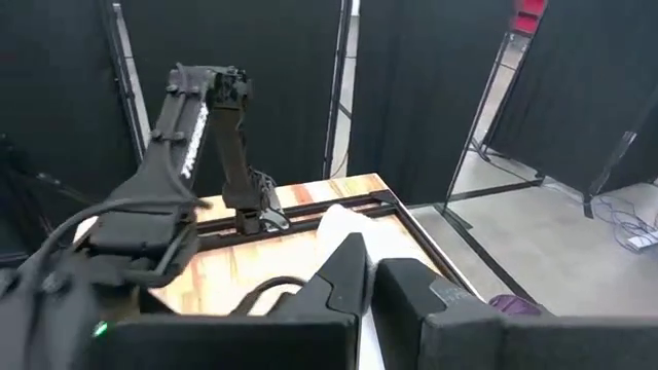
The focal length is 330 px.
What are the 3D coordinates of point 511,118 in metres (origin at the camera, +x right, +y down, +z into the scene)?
(1.486, -0.561, 2.725)

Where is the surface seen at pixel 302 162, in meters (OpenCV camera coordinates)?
(-0.143, -0.122, 1.697)

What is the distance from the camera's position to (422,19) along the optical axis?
144.9cm

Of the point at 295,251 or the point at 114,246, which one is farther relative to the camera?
the point at 295,251

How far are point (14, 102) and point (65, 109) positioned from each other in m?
0.13

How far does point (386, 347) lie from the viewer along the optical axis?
0.267 ft

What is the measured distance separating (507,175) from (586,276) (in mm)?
1046

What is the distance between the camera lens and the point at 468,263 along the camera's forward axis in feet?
6.06

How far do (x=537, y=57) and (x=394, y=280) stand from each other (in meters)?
2.96

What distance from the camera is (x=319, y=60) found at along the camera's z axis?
4.681ft

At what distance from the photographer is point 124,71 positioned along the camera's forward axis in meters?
1.15

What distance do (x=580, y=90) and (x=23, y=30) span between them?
2.96 m

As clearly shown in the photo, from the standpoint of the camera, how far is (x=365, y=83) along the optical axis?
1.55 meters

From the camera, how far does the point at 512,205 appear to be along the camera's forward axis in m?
2.37

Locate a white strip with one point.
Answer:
[367, 334]

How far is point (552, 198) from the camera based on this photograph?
247.1cm

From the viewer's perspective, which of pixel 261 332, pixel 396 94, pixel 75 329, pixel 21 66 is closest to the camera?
pixel 261 332

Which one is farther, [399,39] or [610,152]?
[610,152]
